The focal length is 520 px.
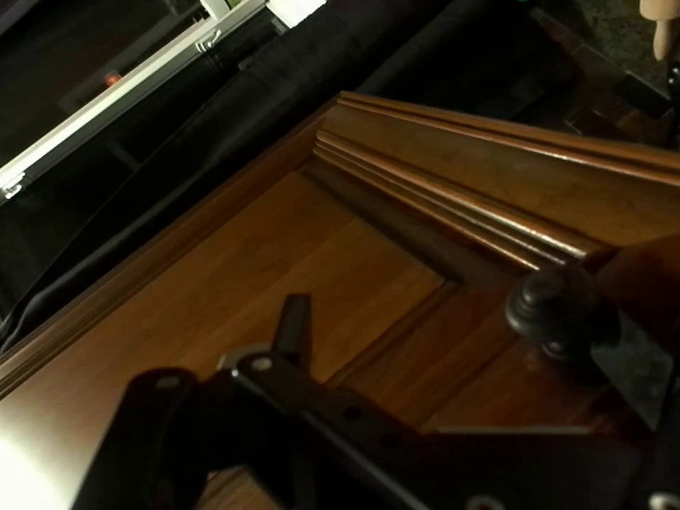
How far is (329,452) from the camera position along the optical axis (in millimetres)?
88

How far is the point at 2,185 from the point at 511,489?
1432mm

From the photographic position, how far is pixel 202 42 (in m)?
1.30

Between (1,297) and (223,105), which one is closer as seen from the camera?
(223,105)

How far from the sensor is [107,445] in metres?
0.09

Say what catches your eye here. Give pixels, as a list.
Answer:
- brown wooden cabinet door (360, 263)
- dark round knob (552, 305)

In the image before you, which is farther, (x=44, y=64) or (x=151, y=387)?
(x=44, y=64)

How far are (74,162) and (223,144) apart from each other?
1.834 feet

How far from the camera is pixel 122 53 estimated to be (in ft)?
4.69

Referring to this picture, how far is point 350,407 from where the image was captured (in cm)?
9.3

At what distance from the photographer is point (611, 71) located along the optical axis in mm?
917

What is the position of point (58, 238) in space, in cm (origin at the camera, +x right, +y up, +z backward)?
(-69.0, 4.1, -129.1)

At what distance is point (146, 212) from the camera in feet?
3.16

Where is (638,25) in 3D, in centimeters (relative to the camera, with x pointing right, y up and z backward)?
(47.6, 36.5, -82.0)

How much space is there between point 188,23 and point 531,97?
3.002 ft

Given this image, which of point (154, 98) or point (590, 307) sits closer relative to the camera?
point (590, 307)

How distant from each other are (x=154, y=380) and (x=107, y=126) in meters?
1.36

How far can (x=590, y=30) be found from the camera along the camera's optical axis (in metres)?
0.91
